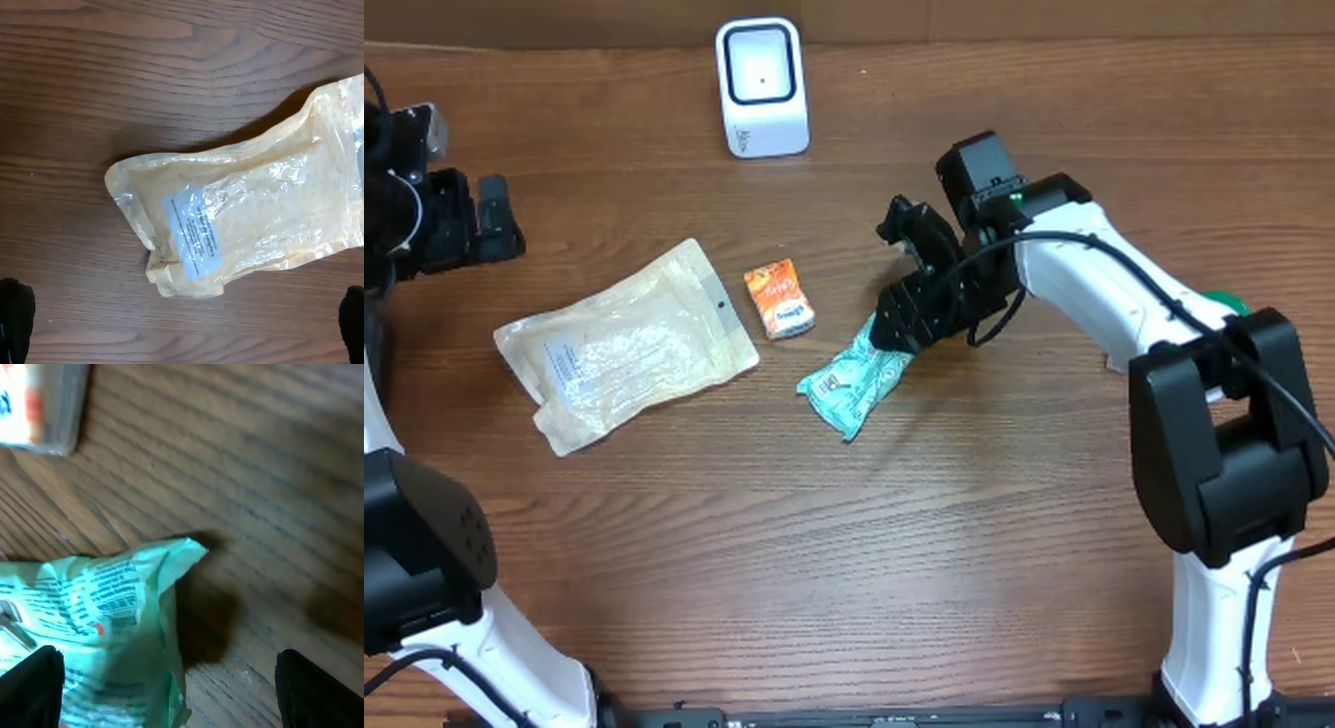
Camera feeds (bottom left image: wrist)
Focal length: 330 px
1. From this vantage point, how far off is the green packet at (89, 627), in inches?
Its depth is about 4.6 inches.
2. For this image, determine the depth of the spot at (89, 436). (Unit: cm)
I'd estimate 13.4 centimetres.
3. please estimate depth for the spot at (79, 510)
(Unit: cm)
Around 14.2 centimetres.
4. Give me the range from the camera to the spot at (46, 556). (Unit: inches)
Its depth is about 6.1 inches.
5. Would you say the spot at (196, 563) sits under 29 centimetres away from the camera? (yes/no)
yes
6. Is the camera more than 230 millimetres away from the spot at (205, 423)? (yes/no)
no
